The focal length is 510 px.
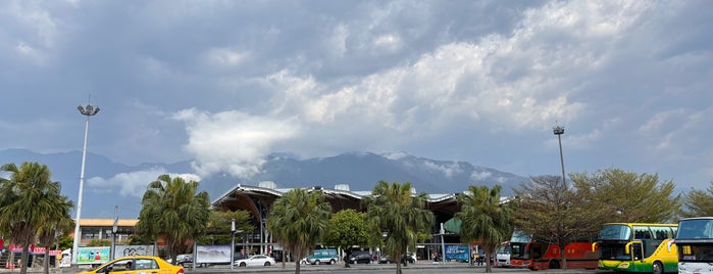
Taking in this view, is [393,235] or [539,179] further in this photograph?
[539,179]

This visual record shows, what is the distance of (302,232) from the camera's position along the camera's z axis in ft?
89.5

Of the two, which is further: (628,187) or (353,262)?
(353,262)

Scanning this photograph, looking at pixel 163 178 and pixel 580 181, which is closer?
pixel 163 178

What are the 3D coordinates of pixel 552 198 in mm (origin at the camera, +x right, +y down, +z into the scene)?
(13892, 4377, 36312)

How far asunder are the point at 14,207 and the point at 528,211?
30.6 meters

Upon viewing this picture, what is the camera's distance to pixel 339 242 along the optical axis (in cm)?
6016

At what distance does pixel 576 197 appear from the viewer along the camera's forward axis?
36.0 m

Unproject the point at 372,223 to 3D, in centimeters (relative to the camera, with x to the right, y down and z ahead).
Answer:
(85, 447, 2653)

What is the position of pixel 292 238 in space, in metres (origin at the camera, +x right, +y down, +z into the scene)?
(-3.45, 5.45, 27.48)

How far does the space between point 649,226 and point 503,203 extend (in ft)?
29.6

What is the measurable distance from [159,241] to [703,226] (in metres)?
32.8

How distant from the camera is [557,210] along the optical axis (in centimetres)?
3500

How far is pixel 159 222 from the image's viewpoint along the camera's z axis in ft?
105

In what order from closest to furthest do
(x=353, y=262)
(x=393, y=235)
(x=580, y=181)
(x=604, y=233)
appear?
(x=393, y=235), (x=604, y=233), (x=580, y=181), (x=353, y=262)

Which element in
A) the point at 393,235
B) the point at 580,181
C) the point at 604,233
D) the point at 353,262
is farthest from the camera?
the point at 353,262

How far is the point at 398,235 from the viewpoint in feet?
87.8

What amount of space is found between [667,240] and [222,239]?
192ft

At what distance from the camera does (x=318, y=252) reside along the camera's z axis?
2618 inches

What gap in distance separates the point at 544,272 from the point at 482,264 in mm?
27043

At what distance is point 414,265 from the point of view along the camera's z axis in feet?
186

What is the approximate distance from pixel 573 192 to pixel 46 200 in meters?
33.7

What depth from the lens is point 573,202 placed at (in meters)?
35.7
